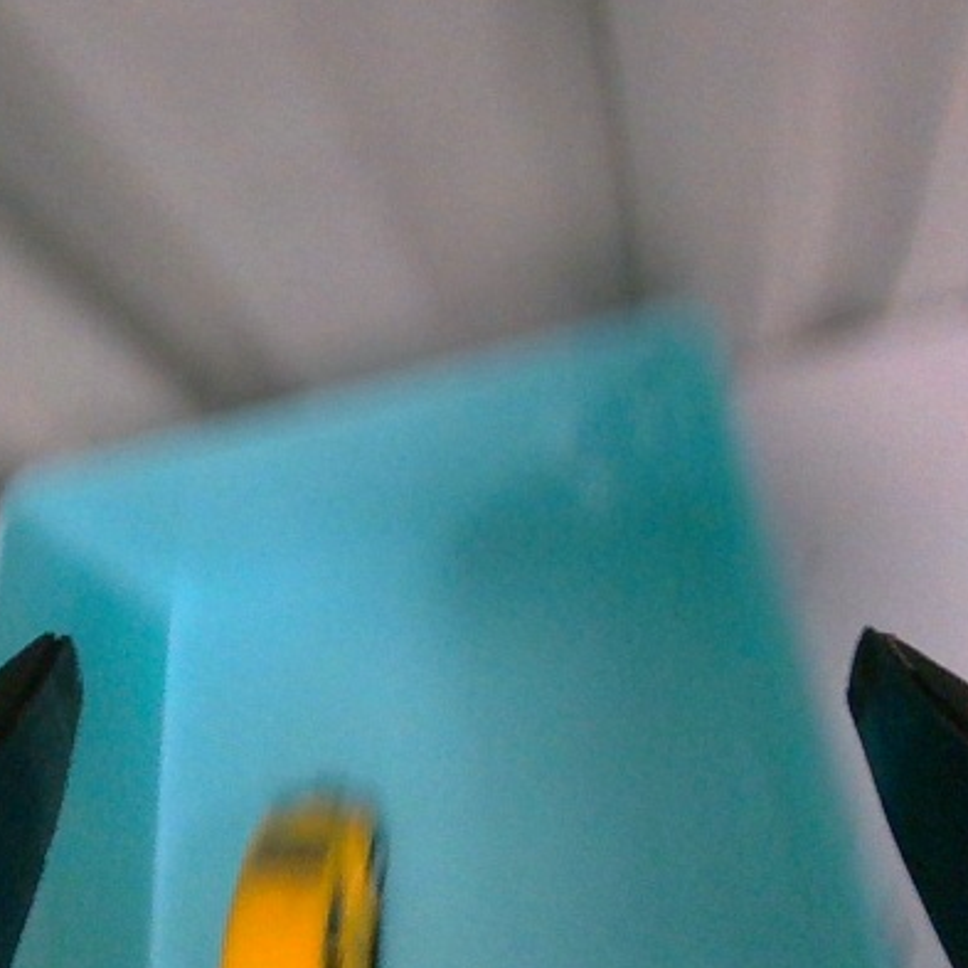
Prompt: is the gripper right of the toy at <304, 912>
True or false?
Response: True

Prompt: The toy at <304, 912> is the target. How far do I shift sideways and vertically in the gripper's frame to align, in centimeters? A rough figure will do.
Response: Left 2 cm; down 19 cm

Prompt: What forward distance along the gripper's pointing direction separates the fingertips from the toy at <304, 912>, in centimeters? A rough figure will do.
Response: 10 cm

